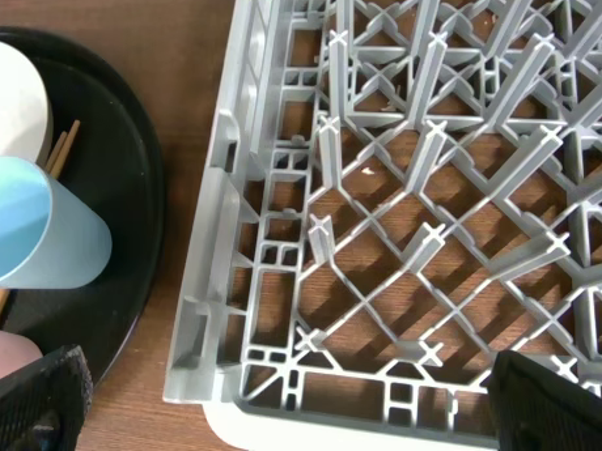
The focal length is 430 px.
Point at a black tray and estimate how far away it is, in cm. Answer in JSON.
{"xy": [85, 315], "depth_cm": 29.9}
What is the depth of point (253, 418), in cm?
23.9
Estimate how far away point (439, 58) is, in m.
0.234
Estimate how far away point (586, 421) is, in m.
0.065
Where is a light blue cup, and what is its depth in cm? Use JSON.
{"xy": [18, 235], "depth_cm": 28.4}
